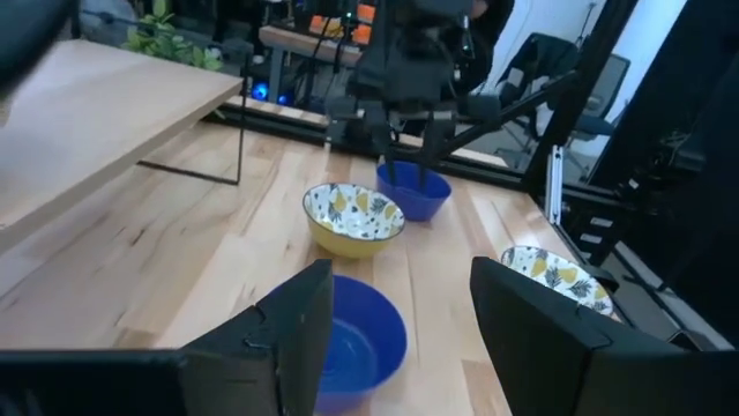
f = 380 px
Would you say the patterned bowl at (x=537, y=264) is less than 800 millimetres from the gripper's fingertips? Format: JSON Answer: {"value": true}
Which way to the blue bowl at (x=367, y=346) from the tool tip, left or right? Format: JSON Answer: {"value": "left"}
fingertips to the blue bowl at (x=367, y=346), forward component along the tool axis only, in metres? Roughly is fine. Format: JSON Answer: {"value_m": 0.18}
